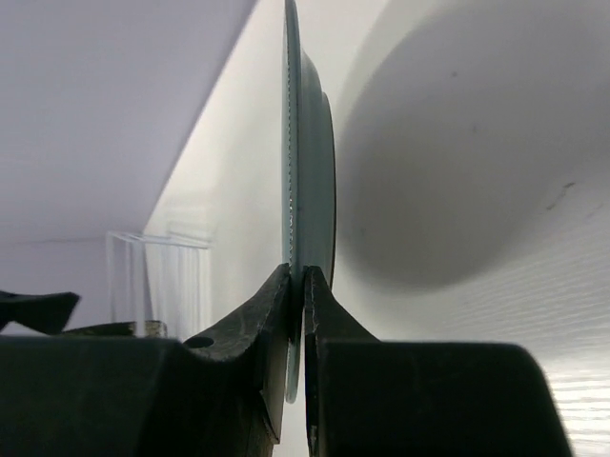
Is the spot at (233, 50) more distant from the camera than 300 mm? yes
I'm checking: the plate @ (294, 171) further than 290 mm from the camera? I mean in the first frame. no
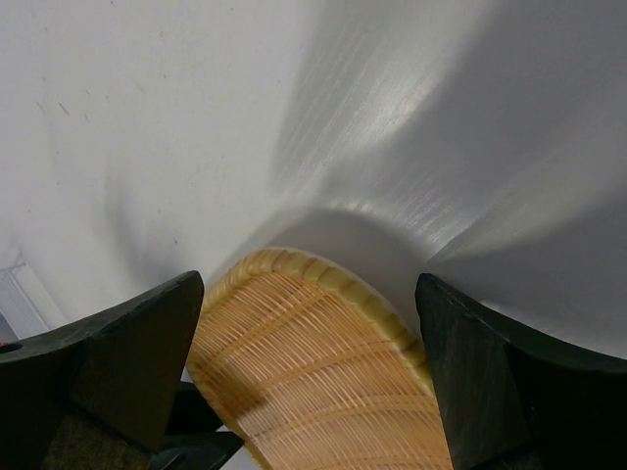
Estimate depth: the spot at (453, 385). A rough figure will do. around 106 mm
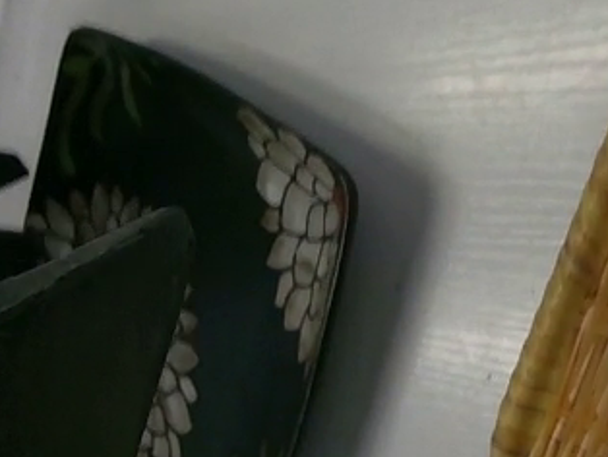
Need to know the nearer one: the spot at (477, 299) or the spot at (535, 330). the spot at (535, 330)
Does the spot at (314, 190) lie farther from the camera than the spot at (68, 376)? yes
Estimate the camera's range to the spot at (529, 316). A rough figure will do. around 227 mm
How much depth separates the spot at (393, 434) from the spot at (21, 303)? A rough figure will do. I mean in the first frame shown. around 369 mm
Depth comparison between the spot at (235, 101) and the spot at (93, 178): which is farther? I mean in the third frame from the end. the spot at (93, 178)
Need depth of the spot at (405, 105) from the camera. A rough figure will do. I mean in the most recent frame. around 255 mm
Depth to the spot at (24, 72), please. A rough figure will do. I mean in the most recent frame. around 439 mm
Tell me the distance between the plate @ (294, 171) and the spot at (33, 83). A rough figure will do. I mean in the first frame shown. around 545 mm
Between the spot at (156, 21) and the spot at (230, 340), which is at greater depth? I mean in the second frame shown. the spot at (230, 340)
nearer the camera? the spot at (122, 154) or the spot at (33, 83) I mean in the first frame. the spot at (33, 83)
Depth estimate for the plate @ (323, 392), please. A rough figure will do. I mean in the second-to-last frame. around 202 mm
